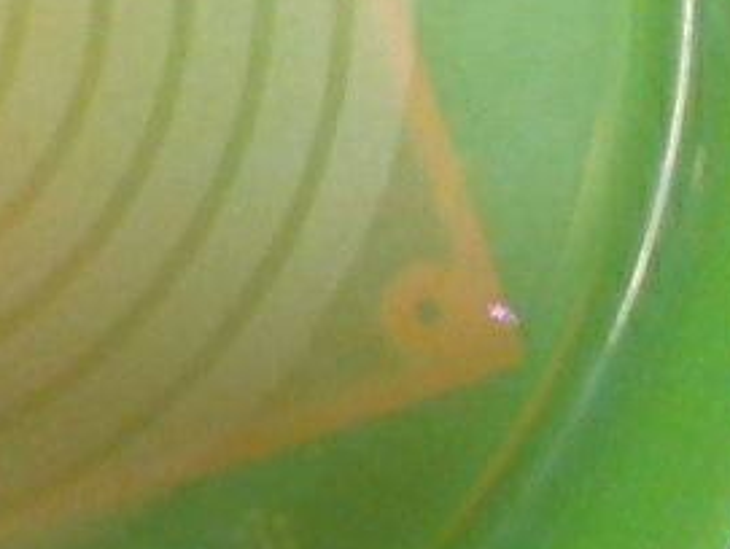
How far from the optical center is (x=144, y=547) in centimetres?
14.3

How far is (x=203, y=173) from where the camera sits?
143 millimetres

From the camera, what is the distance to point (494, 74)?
14.6cm

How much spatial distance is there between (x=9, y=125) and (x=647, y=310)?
57 millimetres

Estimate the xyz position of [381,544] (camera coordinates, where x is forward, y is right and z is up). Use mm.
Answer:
(144, 1, -24)

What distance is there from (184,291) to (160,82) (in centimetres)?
1.8

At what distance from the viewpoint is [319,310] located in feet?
0.473

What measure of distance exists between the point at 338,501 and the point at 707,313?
0.036m

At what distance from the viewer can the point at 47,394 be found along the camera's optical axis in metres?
0.143

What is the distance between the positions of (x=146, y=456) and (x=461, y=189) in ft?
0.120

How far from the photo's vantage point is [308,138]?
0.472ft

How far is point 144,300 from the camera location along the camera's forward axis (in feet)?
0.470

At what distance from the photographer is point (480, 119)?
14.6cm

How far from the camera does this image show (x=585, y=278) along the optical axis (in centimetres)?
14.5

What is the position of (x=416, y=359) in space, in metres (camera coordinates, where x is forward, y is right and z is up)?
(0.145, 0.005, -0.008)

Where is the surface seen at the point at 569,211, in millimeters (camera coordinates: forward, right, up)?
(146, 18, 6)
